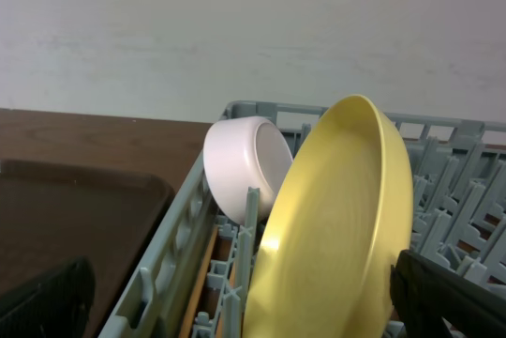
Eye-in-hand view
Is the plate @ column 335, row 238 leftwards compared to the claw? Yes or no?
no

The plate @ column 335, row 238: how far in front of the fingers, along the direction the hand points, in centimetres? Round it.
9 centimetres ahead.

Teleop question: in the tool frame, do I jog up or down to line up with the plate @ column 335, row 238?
Shift down.

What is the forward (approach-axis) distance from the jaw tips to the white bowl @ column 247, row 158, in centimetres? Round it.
I'd say 19 centimetres.

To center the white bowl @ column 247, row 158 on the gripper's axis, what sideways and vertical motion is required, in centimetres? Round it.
You'd move 1 centimetre right and 4 centimetres down.

